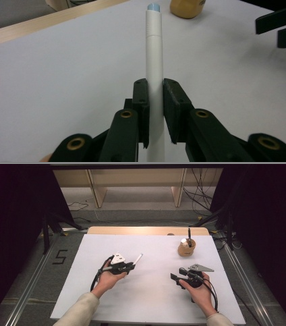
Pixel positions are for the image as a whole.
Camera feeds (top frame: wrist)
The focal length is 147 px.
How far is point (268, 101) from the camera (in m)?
0.19
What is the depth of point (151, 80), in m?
0.09
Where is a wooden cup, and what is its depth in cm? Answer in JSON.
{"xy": [186, 8], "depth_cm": 30.8}
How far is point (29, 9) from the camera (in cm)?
167.7
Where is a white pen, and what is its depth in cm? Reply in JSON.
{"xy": [154, 68], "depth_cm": 9.0}
